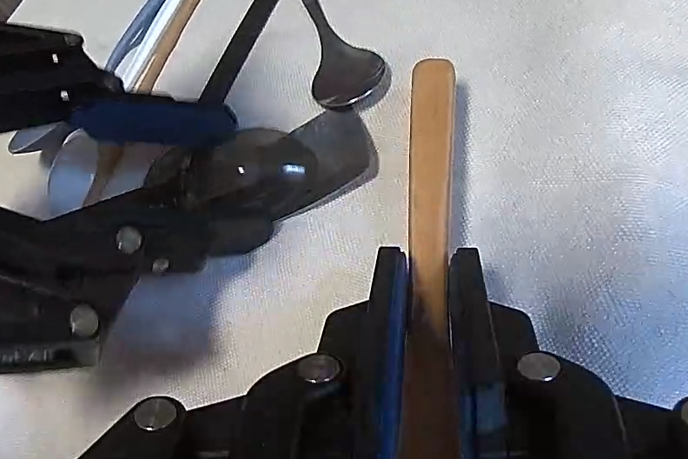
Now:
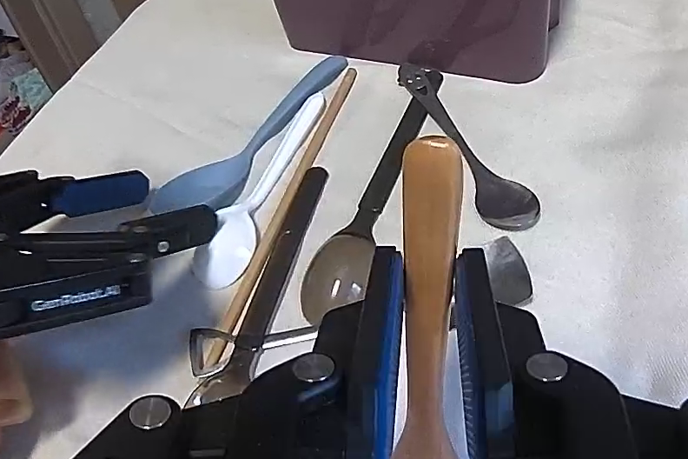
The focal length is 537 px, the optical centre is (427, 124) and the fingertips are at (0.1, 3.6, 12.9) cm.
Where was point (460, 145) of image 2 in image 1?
[317, 11]
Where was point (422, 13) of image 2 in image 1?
out of view
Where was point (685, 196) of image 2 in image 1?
[611, 28]
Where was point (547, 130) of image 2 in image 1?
out of view
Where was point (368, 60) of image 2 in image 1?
out of view
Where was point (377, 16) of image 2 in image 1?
out of view
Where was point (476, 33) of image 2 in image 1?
out of view
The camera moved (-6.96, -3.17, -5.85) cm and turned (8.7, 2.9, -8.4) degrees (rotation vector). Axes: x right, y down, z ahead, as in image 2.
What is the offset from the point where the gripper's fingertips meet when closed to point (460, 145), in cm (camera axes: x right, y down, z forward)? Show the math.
In image 1: (317, 11)
Lens distortion: small
Corrected for the turn = (317, 11) rotated by (-8.7, -2.9, 8.4) degrees = (303, 77)
Disparity in x = 303 - 460 = -157 px
Pixels from centre = 303 - 427 = -124 px
Depth = (focal length · move right - pixels from centre · move ahead) / disparity = (537 · (-6.96) - (-124) · (-5.85)) / (-157) = (-3737.52 - 725.4) / (-157) = -4462.92 / (-157) = 28.4 cm
Right of the camera = (x - centre x) · depth / focal length = (460 - 427) · 28.4 / 537 = 1.7 cm
Down from the camera = (y - centre y) · depth / focal length = (145 - 124) · 28.4 / 537 = 1.1 cm
From the fingertips = (right, down, depth) - fingertips = (1.7, 1.1, 28.4) - (0.1, 3.6, 12.9) = (1.6, -2.5, 15.5) cm
Would closing now pinch that exact spot? no
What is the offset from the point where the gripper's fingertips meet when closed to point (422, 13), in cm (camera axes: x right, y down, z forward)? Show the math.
In image 1: out of view, so can't triangulate
Depth by eye ≈ 29.7 cm
Right of the camera = (x - centre x) · depth / focal length = (422 - 427) · 29.7 / 537 = -0.3 cm
Down from the camera = (y - centre y) · depth / focal length = (13 - 124) · 29.7 / 537 = -6.1 cm
From the fingertips = (right, down, depth) - fingertips = (-0.3, -6.1, 29.7) - (0.1, 3.6, 12.9) = (-0.4, -9.7, 16.8) cm
Would closing now pinch that exact spot? no
